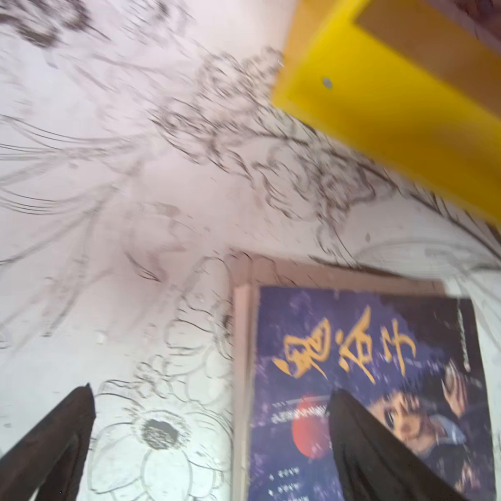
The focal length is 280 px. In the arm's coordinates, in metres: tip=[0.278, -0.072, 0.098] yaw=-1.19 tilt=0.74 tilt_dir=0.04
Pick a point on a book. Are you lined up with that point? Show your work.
Book: pixel (388, 343)
Spot straight below the gripper: (165, 362)
Error right in the picture: about 0.161 m
Error up in the picture: about 0.008 m
Picture right, in the arm's axes = (cos(yaw), sin(yaw)) = (cos(-1.19), sin(-1.19)) = (0.372, -0.928)
Picture up, in the arm's axes = (-sin(yaw), cos(yaw)) = (0.928, 0.372)
Move = error right * picture right + error up * picture up = 0.161 * (0.372, -0.928) + 0.008 * (0.928, 0.372) = (0.067, -0.146) m
Target = tip + move = (0.278, -0.072) + (0.067, -0.146) = (0.345, -0.218) m
Distance to move = sqrt(0.067^2 + (-0.146)^2) = 0.161 m
Lined up (within 0.02 m)? 0.161 >= 0.02, so no
